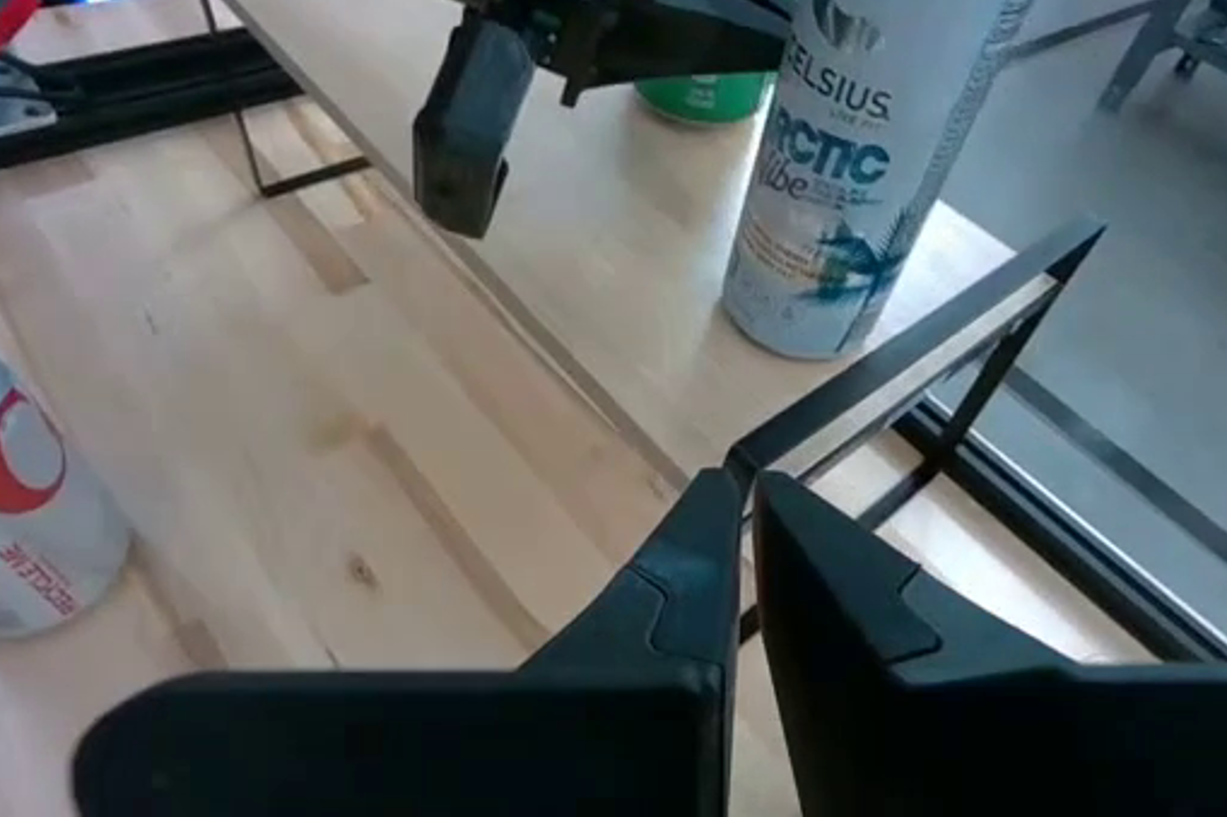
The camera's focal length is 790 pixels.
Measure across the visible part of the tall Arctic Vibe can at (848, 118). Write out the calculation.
Actual size ≈ 5.2 cm
Edges: (777, 84), (948, 167)
Apparent size = √((948 - 777)² + (167 - 84)²) = 190 px
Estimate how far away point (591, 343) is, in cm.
26.6
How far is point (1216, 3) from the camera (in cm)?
239.8
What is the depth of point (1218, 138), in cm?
252.6
